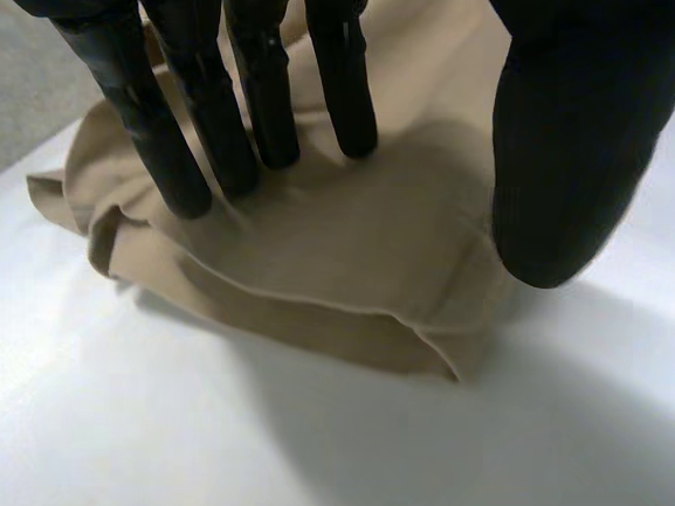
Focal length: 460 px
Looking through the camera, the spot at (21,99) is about 59.6 cm away.
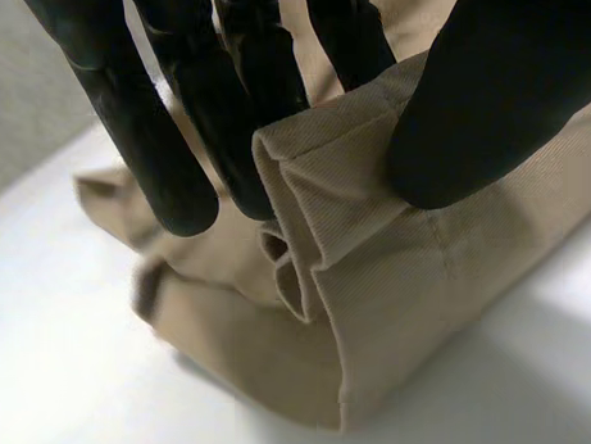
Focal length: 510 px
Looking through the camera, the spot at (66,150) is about 64.9 cm away.
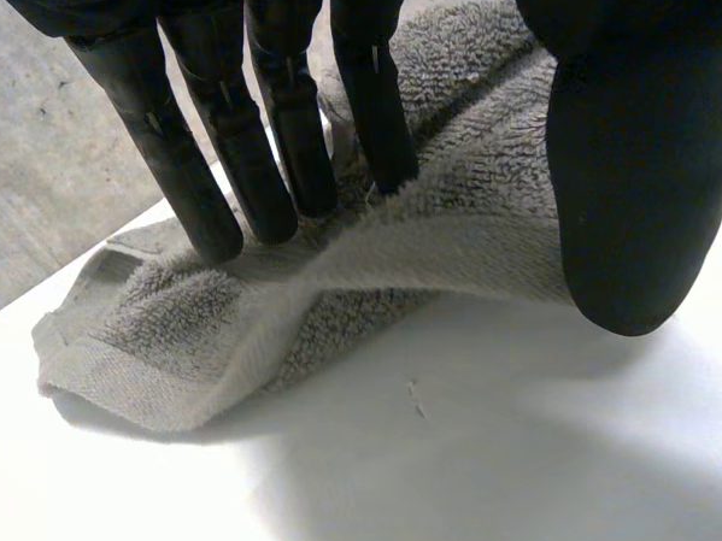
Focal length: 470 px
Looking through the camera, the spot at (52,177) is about 53.7 cm away.
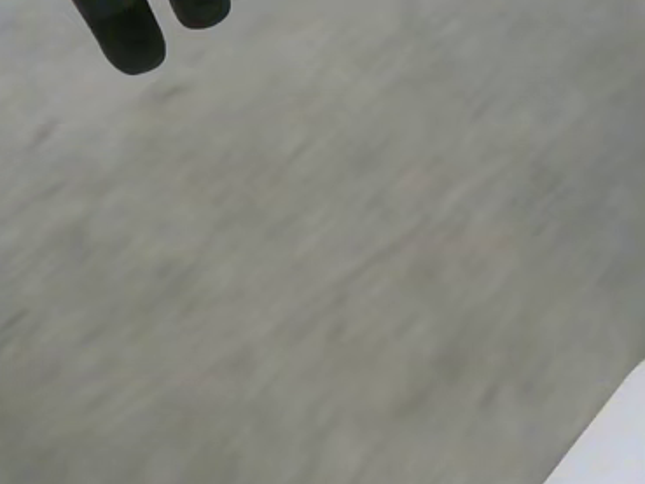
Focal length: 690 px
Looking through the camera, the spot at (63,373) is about 59.0 cm away.
